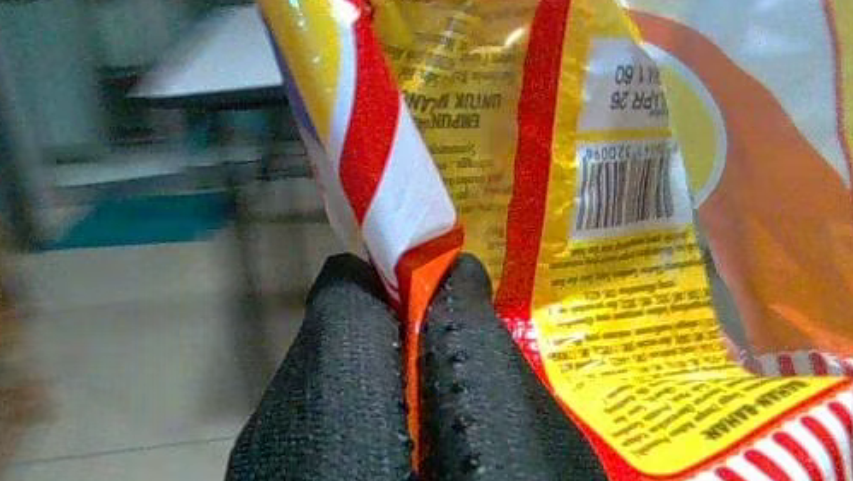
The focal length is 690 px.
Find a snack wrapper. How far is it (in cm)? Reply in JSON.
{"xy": [482, 103], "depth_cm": 12.0}
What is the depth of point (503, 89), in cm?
12.0
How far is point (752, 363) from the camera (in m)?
0.139
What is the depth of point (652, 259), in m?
0.137
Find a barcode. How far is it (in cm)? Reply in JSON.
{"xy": [623, 192], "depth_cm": 13.3}
